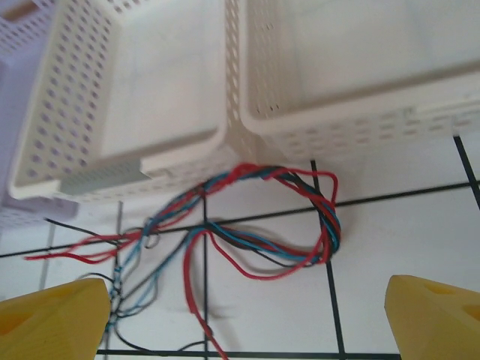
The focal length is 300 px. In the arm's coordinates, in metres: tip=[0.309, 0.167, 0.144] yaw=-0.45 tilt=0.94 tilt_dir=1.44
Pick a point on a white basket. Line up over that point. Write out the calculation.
White basket: pixel (343, 75)
Spot straight below the gripper: (321, 301)
Gap right in the image ≈ 0.043 m
Gap up in the image ≈ 0.178 m
Image right, in the arm's axes = (cos(yaw), sin(yaw)) = (cos(-0.45), sin(-0.45)) = (0.900, -0.435)
Image up, in the arm's axes = (-sin(yaw), cos(yaw)) = (0.435, 0.900)
Move = gap right × image right + gap up × image up = 0.043 × (0.900, -0.435) + 0.178 × (0.435, 0.900) = (0.116, 0.141) m
Target = tip + move = (0.309, 0.167) + (0.116, 0.141) = (0.425, 0.308) m
Length of the move = √(0.116² + 0.141²) = 0.183 m
Already lined up (within 0.02 m)? 0.183 ≥ 0.02, so no
